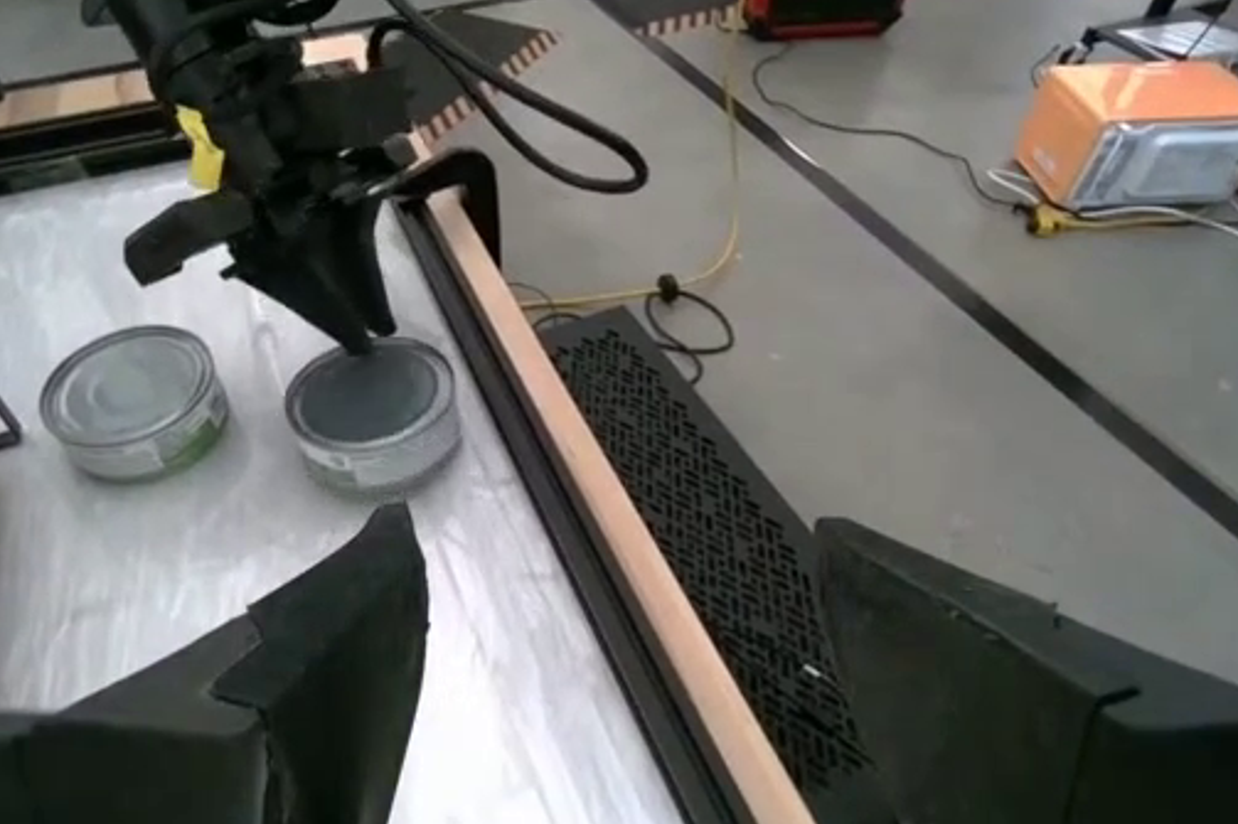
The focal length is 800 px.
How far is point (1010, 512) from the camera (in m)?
1.437
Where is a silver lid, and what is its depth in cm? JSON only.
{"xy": [129, 384], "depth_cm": 41.0}
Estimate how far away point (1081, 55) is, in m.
2.437
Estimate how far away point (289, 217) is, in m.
0.390
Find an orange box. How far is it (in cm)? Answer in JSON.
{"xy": [1145, 134], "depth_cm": 187.5}
